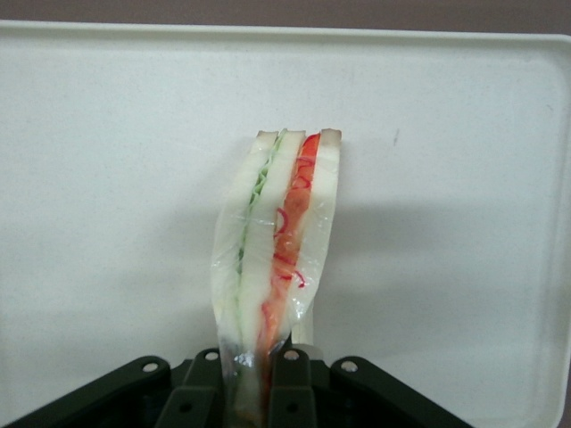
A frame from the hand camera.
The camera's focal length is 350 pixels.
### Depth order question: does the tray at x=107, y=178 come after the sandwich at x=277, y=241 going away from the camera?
yes

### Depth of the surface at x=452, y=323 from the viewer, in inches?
8.8 in

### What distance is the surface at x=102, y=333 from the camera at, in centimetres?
21.3 cm

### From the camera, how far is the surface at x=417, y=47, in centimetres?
19.8 cm

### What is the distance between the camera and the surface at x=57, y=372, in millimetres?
214 mm

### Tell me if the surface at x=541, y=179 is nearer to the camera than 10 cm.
no

